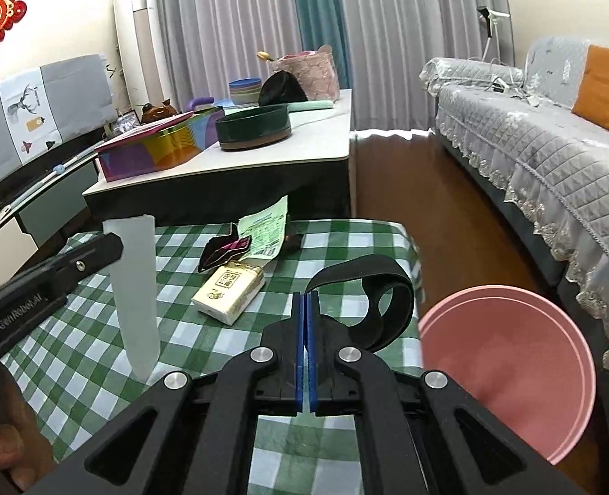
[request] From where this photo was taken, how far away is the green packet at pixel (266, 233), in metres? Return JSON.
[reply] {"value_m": 0.371}
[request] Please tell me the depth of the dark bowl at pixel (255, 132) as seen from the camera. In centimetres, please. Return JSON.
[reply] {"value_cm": 43.5}
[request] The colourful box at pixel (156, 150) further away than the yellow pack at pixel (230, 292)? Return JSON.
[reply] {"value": true}
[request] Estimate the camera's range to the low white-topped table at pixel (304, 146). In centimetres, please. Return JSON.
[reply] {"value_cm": 42.4}
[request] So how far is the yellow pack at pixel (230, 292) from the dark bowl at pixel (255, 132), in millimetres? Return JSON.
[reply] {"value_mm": 286}
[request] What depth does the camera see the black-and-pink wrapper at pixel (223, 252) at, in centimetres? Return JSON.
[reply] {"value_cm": 34.1}
